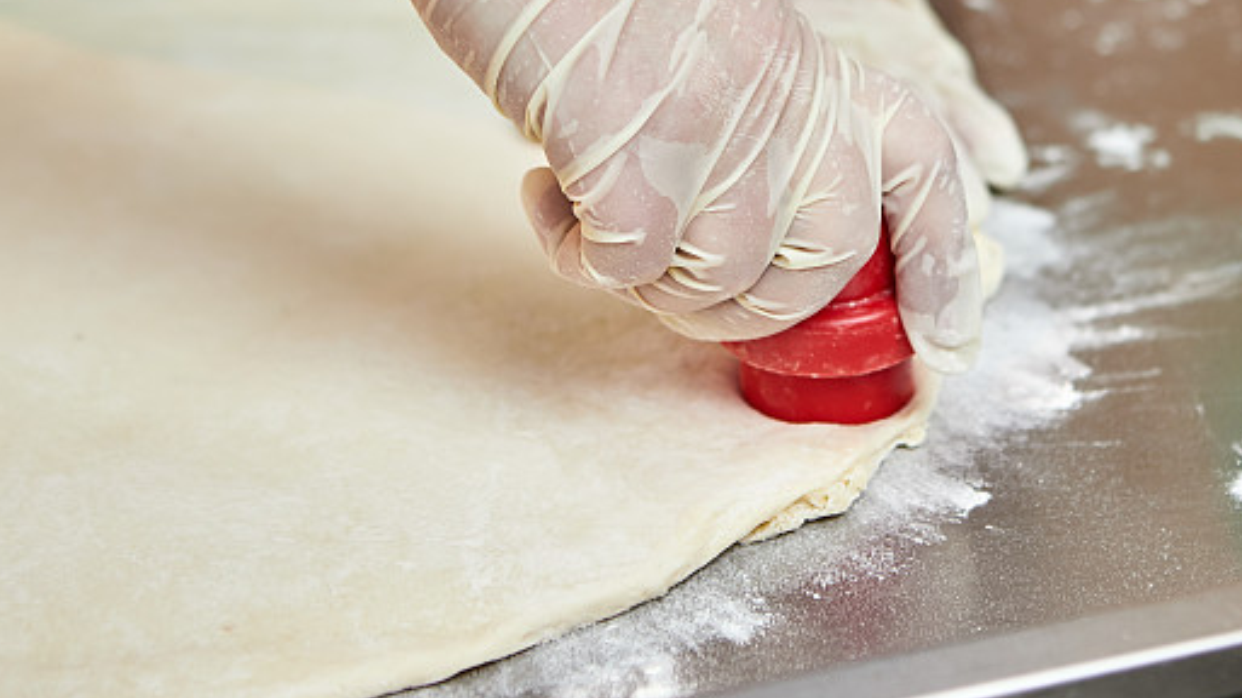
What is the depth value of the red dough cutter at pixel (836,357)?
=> 72.8 cm
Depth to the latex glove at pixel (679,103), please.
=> 68.2 cm
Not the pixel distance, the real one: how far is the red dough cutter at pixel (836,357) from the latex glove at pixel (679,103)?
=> 9.5 cm
